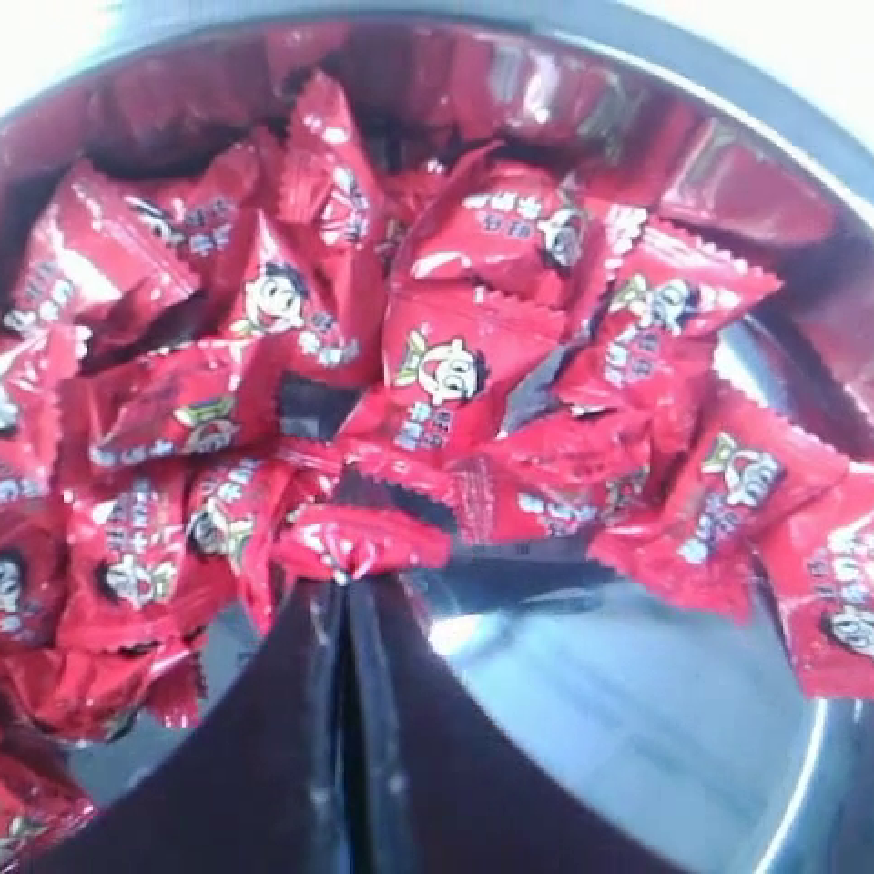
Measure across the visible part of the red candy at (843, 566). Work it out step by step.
Physical size: about 3.9 cm
Edges: (830, 491), (867, 699)
Size in the image = sqrt((867 - 830)^2 + (699 - 491)^2) = 211 px
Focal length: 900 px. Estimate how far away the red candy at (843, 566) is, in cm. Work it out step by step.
Distance = focal length * physical size / size in the image = 900 * 3.9 / 211 = 16.6 cm
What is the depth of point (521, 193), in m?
0.16
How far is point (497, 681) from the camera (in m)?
0.18
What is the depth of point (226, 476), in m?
0.16
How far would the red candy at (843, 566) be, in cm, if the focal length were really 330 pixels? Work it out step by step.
Distance = focal length * physical size / size in the image = 330 * 3.9 / 211 = 6.1 cm
